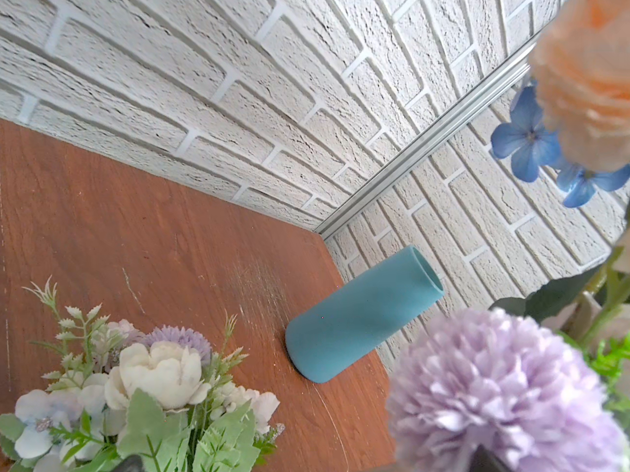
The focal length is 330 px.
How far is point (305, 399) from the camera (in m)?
0.453
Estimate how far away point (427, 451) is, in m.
0.099
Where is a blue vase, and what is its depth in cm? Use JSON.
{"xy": [355, 319], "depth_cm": 41.7}
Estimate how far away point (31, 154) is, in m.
0.336
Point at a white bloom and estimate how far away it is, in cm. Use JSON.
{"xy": [163, 372], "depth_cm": 19.9}
